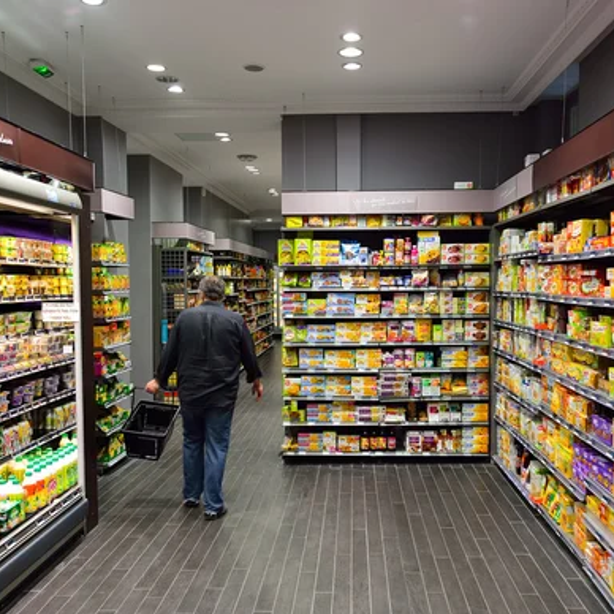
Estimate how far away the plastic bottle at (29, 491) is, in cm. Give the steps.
Endpoints: (29, 473), (31, 513)
True size: about 28.1 cm
Apparent size = sqrt((31 - 29)^2 + (513 - 473)^2) = 40 px
Focal length: about 560 px
Depth = focal length * true size / apparent size = 560 * 28.1 / 40 = 393.4 cm
